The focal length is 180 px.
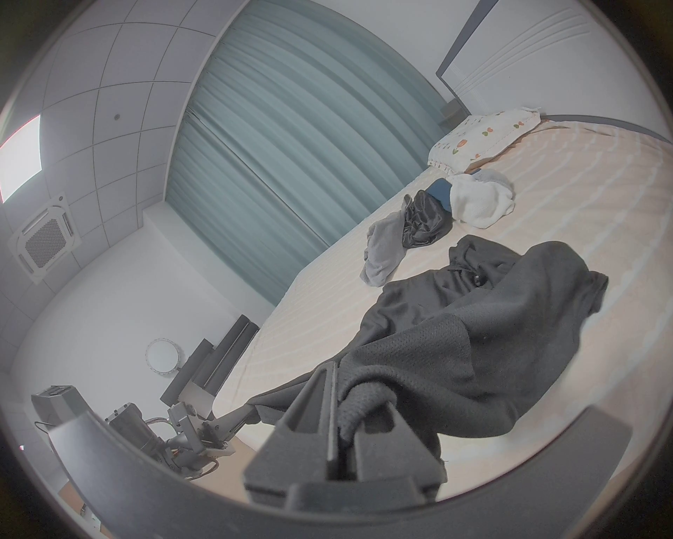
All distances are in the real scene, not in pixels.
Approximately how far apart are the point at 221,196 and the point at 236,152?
62.2cm

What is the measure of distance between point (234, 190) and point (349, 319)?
2.12 metres

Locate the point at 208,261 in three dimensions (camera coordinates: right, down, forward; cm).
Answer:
(-200.1, -12.5, 249.0)

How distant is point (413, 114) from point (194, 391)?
388.0 cm

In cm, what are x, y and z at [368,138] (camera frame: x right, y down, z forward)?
(26.7, -106.2, 126.6)

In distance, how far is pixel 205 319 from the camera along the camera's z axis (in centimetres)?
239.2

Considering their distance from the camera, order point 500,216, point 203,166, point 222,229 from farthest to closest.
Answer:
1. point 222,229
2. point 203,166
3. point 500,216

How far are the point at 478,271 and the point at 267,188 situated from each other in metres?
1.98

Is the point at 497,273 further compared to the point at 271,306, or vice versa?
the point at 271,306

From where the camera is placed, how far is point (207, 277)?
2390 millimetres

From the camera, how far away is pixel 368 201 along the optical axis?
1.58m

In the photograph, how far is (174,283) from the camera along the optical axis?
2266 millimetres

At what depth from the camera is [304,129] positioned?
4.377 feet

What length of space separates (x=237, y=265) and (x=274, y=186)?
1.51 metres

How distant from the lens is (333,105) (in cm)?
116.5

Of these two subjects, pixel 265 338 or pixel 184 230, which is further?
pixel 184 230

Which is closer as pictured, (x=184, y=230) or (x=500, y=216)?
(x=500, y=216)

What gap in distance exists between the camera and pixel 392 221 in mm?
516

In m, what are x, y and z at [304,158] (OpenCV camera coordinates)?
(-0.288, -1.007, 1.487)

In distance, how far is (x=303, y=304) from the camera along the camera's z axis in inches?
36.82

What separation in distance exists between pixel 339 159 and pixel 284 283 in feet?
5.78

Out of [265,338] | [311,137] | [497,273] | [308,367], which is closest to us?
[497,273]

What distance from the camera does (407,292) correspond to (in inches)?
13.86
